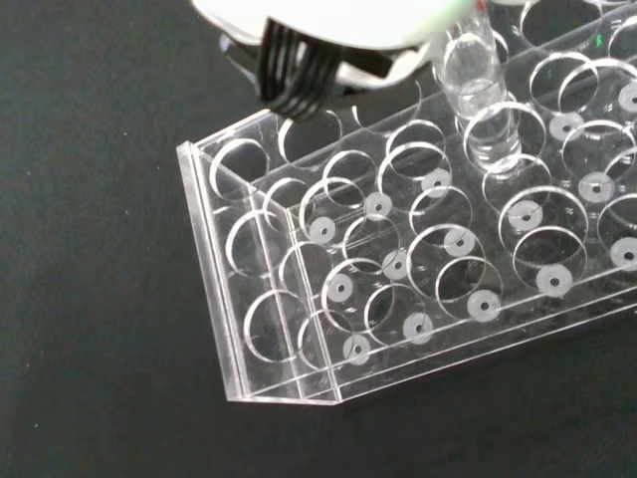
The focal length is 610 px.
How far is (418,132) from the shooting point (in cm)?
23.5

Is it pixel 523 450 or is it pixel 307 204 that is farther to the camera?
pixel 307 204

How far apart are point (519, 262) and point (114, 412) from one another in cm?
17.4

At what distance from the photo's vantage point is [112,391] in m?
0.26

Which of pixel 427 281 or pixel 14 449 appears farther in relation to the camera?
pixel 14 449

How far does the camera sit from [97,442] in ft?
0.84

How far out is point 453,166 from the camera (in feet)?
0.74

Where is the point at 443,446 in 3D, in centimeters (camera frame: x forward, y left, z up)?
(20.6, -4.1, -7.0)

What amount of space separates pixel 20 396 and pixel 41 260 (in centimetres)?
6.4

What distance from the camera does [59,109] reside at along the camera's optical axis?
1.034 feet

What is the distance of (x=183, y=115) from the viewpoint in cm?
28.3

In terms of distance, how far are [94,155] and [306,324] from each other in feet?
0.49

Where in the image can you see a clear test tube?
[477, 90]

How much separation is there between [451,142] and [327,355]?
0.09 meters

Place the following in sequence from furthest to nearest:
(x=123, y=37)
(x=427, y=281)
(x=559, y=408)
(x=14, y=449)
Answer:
(x=123, y=37), (x=14, y=449), (x=427, y=281), (x=559, y=408)

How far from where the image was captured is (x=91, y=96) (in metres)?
0.31

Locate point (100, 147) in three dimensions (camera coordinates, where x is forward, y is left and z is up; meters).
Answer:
(0.298, 0.108, 0.045)

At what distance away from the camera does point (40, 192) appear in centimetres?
30.6
